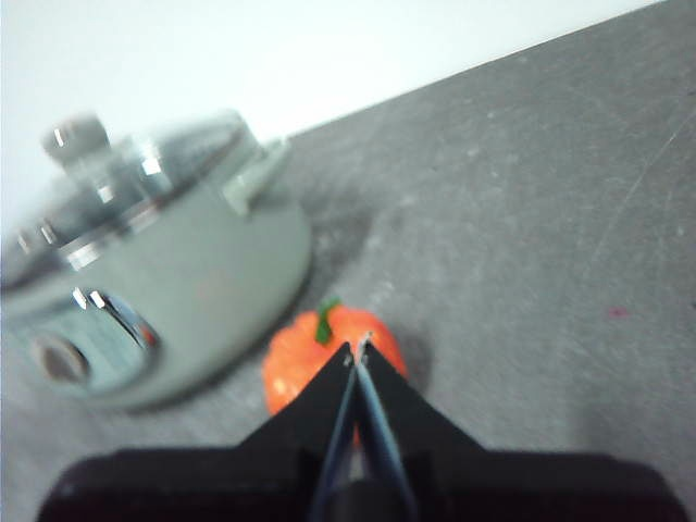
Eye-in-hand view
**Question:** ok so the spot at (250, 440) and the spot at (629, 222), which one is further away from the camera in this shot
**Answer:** The spot at (629, 222).

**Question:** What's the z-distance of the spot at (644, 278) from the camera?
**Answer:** Roughly 0.280 m.

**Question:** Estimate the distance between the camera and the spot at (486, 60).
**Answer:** Roughly 0.703 m.

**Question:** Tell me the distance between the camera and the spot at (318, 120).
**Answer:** Roughly 0.817 m.

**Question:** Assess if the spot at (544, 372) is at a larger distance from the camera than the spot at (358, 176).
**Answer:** Nope.

